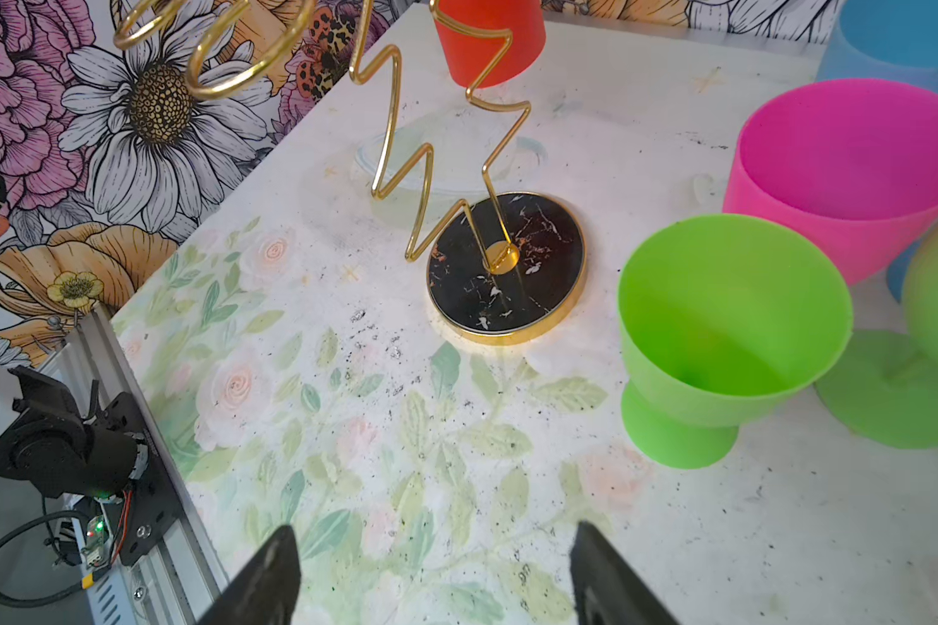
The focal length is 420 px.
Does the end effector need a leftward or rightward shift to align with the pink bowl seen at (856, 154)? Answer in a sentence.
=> The pink bowl is positioned to the gripper's right.
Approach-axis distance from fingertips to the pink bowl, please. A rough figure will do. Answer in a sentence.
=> Only counting the approach direction, the pink bowl is forward of the fingertip plane by 169 millimeters.
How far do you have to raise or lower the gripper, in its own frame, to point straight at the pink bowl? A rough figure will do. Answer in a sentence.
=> In the gripper's frame, the pink bowl sits relative to its pointing line, up or down, at 53 millimeters up.
